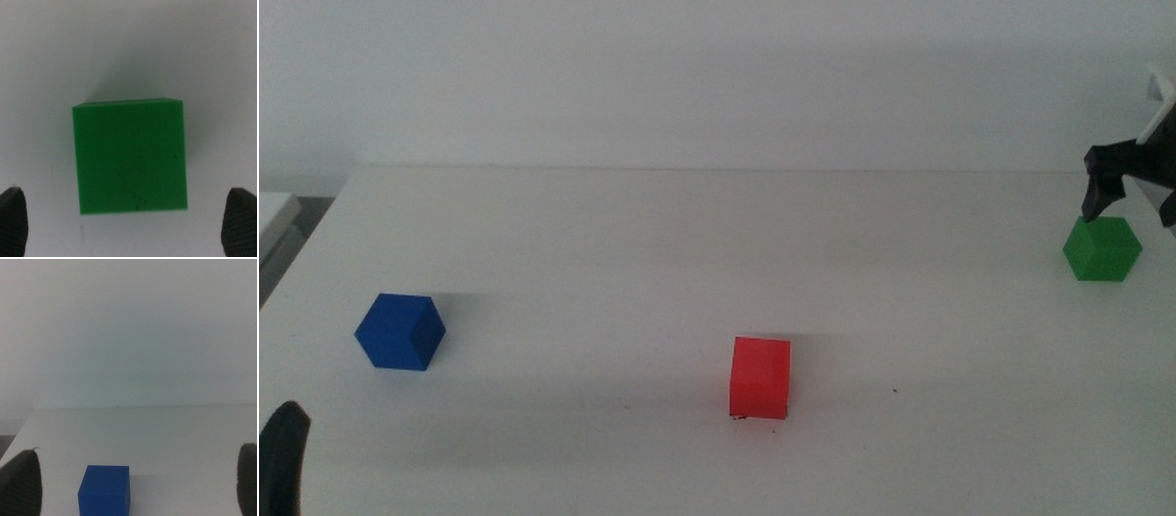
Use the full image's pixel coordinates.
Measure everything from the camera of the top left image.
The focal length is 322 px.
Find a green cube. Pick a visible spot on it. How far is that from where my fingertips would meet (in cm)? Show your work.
Where the fingertips would meet: at (125, 213), depth ~ 11.9 cm
Green cube: at (130, 157), depth ~ 14.7 cm
Ahead = object depth - fingertip depth = 14.7 - 11.9 = 2.8 cm
Right of the fingertips ~ 0.4 cm
Down from the fingertips ~ -1.8 cm
Total distance = sqrt(ahead**2 + right**2 + down**2) = sqrt(2.8**2 + 0.4**2 + (-1.8)**2) = 3.4 cm
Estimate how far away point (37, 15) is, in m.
0.185
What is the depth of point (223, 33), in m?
0.182
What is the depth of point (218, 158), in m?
0.192
